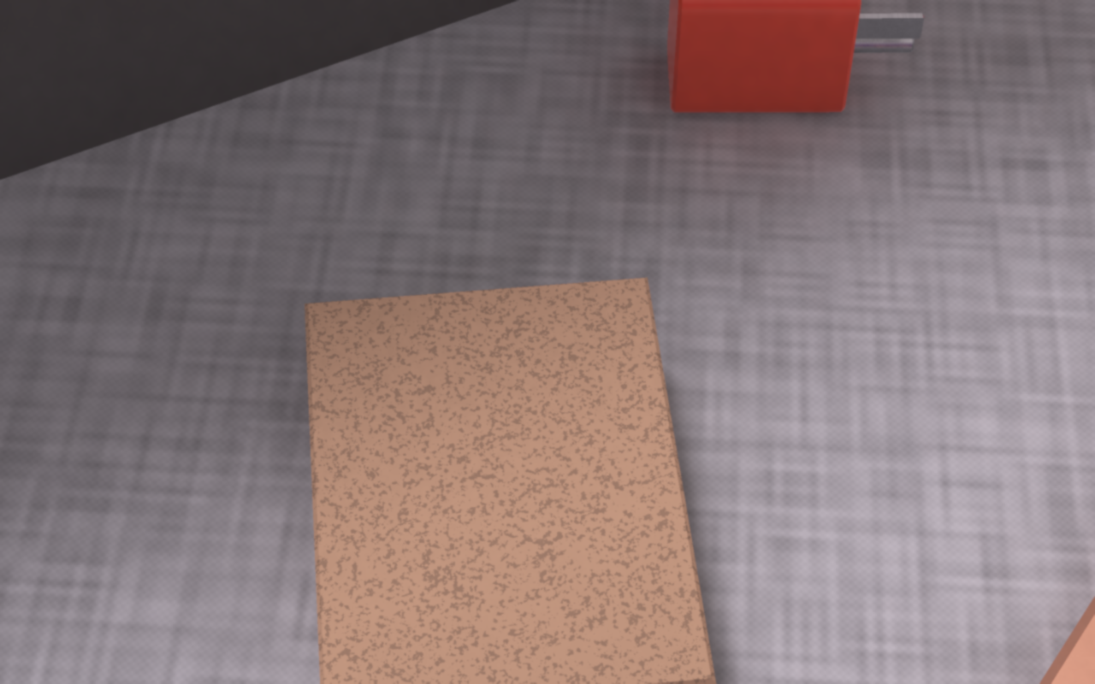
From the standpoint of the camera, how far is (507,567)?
0.39 m

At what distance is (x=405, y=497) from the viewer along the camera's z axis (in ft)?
1.32

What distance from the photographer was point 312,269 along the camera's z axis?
469mm

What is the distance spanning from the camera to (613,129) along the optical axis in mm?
495

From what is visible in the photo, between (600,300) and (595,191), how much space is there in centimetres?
5.8

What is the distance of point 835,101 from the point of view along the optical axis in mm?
492

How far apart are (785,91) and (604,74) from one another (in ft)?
0.14

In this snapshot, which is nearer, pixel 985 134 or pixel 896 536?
pixel 896 536

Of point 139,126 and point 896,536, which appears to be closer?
point 896,536

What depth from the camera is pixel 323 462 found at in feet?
1.34

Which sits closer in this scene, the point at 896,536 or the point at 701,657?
the point at 701,657

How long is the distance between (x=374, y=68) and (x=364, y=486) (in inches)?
5.44

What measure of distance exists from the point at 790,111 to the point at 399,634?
0.570 feet

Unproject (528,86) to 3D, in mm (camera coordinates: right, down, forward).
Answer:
(-4, -59, 504)

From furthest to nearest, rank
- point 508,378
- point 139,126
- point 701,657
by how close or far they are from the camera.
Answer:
point 139,126
point 508,378
point 701,657

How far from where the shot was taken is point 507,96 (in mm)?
502

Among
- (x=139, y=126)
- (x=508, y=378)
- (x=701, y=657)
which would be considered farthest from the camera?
(x=139, y=126)

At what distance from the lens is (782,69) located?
0.48m

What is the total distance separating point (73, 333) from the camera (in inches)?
18.04

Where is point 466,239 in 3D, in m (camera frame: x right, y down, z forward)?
(-0.018, -0.022, 0.475)

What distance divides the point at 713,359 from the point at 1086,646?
0.329ft

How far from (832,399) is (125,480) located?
0.477 feet

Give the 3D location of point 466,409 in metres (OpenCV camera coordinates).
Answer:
(-0.015, 0.013, 0.415)
